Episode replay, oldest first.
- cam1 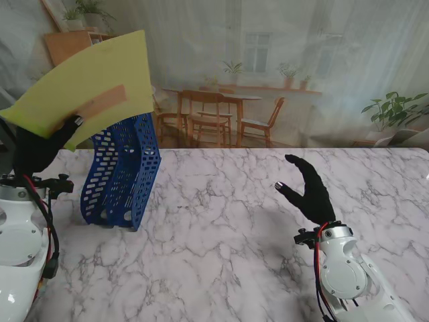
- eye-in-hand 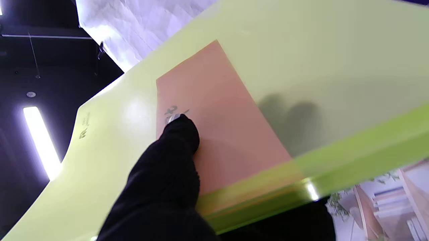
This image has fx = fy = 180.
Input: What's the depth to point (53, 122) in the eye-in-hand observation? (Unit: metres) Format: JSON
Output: {"answer_m": 2.21}
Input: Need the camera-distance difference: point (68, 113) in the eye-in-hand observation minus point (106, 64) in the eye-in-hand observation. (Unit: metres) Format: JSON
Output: {"answer_m": -0.70}
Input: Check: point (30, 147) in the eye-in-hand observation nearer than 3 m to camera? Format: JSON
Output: {"answer": true}
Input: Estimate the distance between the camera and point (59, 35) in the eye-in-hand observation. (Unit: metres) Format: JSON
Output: {"answer_m": 2.59}
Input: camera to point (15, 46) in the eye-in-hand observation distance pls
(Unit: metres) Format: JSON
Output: {"answer_m": 2.32}
